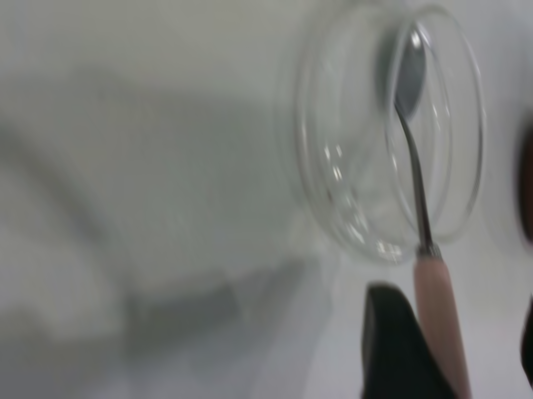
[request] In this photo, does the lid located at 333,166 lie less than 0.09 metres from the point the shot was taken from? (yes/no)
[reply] No
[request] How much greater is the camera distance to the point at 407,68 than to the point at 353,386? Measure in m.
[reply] The gap is 0.115 metres.
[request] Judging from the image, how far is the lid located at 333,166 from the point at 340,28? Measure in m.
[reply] Somewhere around 0.046 metres.
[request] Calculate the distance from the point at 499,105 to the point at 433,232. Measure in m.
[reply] Best guess: 0.102 metres.
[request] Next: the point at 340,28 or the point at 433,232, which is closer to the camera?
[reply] Should be the point at 340,28.
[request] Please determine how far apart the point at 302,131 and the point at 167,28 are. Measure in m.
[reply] I'd say 0.052 metres.
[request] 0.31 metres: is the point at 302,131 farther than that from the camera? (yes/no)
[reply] No
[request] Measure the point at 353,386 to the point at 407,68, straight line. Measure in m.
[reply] approx 0.147 metres
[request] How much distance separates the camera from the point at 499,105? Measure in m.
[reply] About 0.278 metres.
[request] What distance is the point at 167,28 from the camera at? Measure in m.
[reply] That's 0.120 metres.
